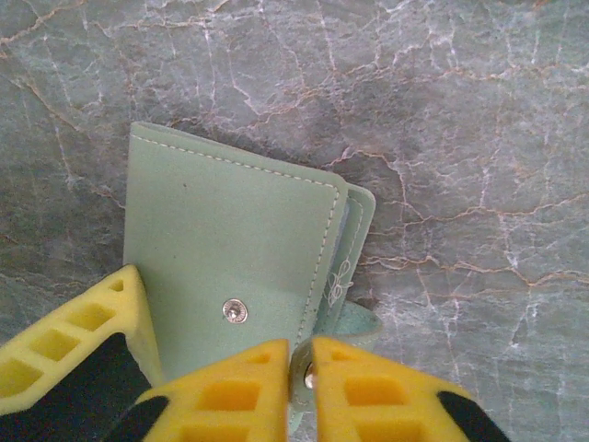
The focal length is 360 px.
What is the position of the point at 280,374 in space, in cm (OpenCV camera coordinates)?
(-0.4, 3.1, 7.2)

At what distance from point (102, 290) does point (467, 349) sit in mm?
123

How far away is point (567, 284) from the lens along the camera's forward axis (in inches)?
4.44

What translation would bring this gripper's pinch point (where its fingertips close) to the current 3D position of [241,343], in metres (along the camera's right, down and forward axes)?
(-0.020, 0.008, 0.030)

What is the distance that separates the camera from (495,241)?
4.46 inches

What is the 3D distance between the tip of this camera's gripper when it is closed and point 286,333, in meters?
0.03

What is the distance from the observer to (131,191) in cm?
11.7

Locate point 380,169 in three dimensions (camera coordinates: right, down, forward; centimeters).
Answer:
(2.6, -1.5, 11.3)

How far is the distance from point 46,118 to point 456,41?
0.458 feet

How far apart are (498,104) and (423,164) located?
2.6cm

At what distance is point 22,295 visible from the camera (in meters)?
0.16

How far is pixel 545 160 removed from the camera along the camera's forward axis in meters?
0.10

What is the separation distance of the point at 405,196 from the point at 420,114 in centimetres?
2.5

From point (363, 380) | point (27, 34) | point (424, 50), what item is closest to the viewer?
point (363, 380)

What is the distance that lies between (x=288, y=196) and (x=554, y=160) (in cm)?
7.8

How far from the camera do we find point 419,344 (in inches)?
5.06

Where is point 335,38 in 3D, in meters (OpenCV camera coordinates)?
(0.011, -0.053, 0.105)

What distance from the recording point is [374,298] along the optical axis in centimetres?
12.7

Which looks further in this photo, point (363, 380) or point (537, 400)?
point (537, 400)

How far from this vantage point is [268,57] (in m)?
0.11

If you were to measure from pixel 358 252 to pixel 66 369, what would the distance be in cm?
8.4

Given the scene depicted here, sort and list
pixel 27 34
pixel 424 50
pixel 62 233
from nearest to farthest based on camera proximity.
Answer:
pixel 424 50 < pixel 27 34 < pixel 62 233

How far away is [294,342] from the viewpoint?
118mm

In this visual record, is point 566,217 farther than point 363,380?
Yes

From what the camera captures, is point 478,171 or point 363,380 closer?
point 363,380

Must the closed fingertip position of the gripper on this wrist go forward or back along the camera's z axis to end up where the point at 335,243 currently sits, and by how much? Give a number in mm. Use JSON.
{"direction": "forward", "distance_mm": 20}

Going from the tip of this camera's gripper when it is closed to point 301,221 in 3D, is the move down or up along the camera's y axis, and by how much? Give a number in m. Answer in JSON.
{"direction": "up", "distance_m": 0.034}
